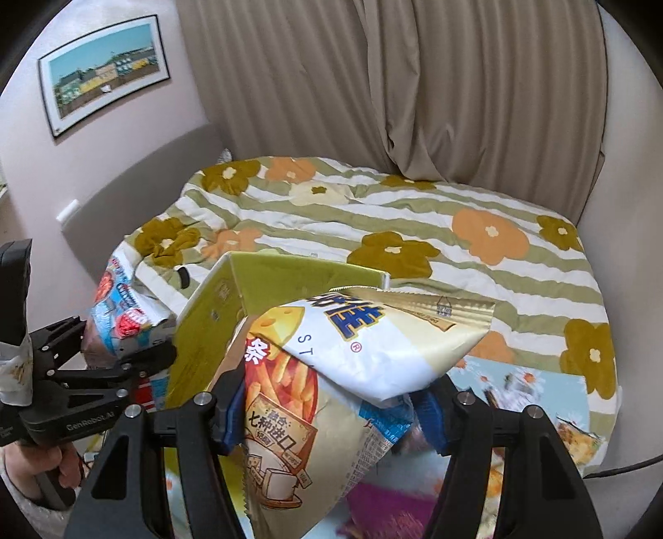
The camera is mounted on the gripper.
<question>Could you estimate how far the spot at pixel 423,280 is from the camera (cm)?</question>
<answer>66 cm.</answer>
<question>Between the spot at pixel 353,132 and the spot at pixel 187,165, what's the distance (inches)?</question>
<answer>35 in.</answer>
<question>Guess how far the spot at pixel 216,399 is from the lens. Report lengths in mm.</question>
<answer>77 mm.</answer>
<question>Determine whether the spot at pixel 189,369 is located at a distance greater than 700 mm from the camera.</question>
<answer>No.</answer>
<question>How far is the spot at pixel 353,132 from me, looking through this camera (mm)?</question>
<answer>1122 mm.</answer>
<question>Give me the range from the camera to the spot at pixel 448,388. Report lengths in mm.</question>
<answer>84 mm.</answer>
